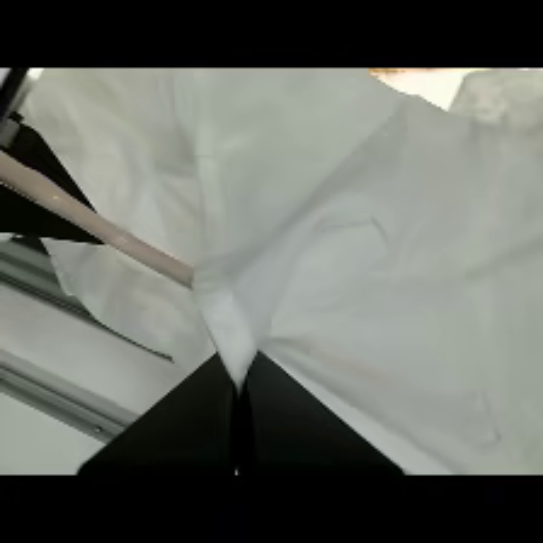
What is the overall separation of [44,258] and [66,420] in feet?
0.545

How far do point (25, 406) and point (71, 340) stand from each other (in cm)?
9.0

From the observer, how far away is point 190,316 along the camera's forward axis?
0.512 m

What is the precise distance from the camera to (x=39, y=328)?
0.566m

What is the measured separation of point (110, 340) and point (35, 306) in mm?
90

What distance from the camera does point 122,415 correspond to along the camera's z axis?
54.9 cm

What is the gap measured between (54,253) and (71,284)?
0.035m

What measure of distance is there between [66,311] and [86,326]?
0.026m

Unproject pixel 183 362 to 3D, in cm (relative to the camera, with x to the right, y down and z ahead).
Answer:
(-4.9, 5.8, 51.9)

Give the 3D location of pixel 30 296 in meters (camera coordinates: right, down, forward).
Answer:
(-0.209, -0.004, 0.566)

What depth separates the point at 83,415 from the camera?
557 mm

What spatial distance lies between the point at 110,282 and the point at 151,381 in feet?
0.340

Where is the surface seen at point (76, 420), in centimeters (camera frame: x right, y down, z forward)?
(-16.1, 12.1, 56.0)

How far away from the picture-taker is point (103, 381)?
55.2 cm

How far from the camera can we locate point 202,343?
1.674 feet

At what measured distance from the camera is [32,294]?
0.566 meters

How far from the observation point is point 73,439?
1.854 feet

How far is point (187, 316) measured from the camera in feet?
1.682
